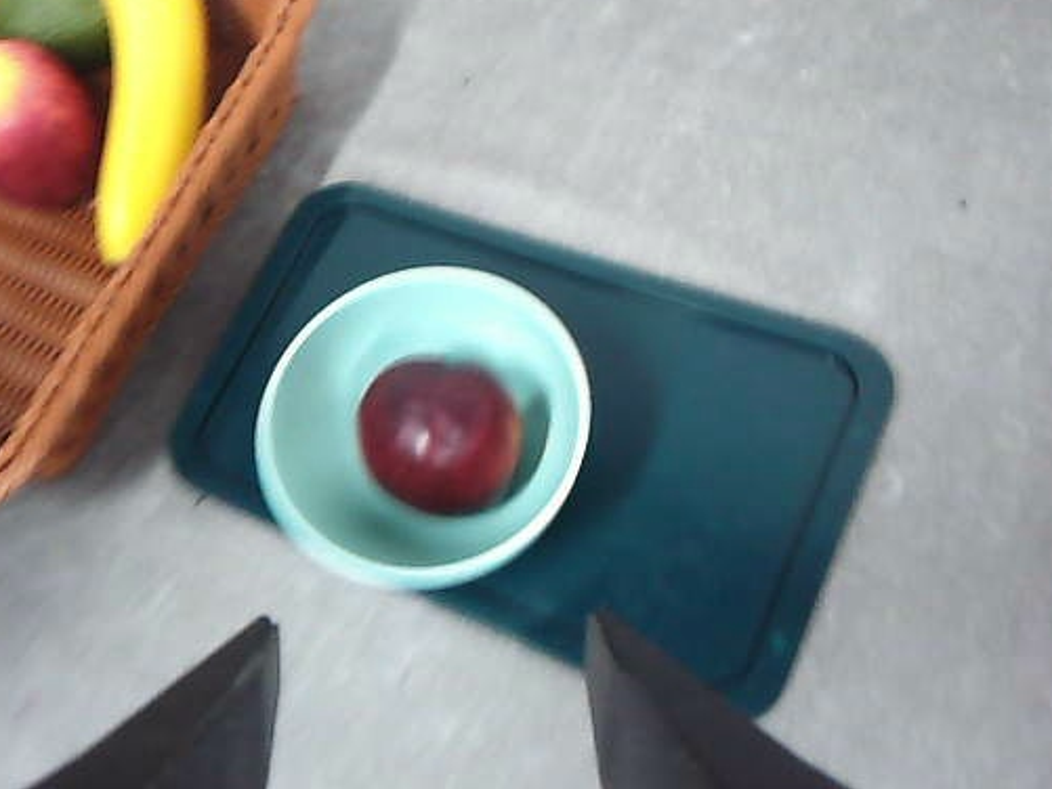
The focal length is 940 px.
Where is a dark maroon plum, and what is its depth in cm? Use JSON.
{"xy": [444, 437], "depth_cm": 33.1}
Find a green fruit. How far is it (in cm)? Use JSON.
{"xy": [51, 7], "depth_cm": 43.8}
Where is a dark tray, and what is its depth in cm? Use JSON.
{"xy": [727, 508], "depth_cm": 35.8}
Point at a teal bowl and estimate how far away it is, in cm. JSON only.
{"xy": [322, 468], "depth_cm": 36.8}
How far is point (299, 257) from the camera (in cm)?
43.9
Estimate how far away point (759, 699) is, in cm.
33.1
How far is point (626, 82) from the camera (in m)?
0.44
